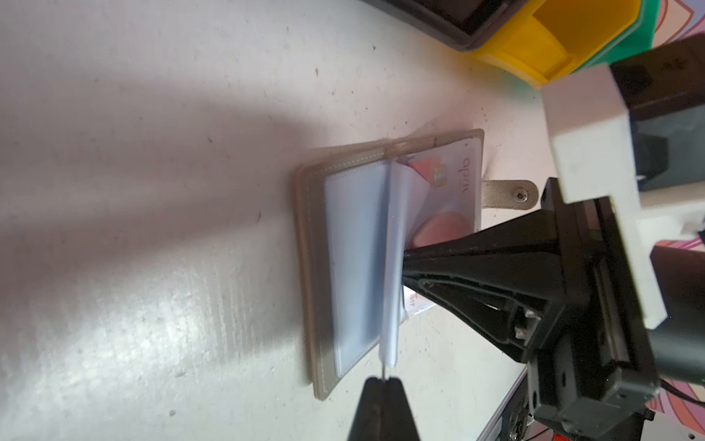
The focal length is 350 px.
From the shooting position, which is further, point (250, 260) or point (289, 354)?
point (289, 354)

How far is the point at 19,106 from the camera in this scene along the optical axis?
0.275ft

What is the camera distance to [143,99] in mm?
99

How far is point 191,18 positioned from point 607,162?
12.6cm

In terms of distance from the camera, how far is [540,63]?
20.9 centimetres

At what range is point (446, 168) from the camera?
200 millimetres

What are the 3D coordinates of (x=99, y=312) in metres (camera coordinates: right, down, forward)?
(-0.070, 0.024, 0.106)

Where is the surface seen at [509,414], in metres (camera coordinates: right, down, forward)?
(0.199, 0.226, 0.432)

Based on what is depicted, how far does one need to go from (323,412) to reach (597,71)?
0.18 metres

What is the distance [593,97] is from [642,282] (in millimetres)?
68

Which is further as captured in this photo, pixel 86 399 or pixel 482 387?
pixel 482 387

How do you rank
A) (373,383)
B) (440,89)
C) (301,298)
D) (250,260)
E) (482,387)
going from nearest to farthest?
(373,383) → (250,260) → (301,298) → (440,89) → (482,387)

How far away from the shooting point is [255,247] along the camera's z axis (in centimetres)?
13.5

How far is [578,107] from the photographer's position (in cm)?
9.5

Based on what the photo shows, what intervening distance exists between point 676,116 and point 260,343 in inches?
6.02

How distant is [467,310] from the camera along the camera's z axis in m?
0.18

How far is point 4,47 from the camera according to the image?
0.262 feet
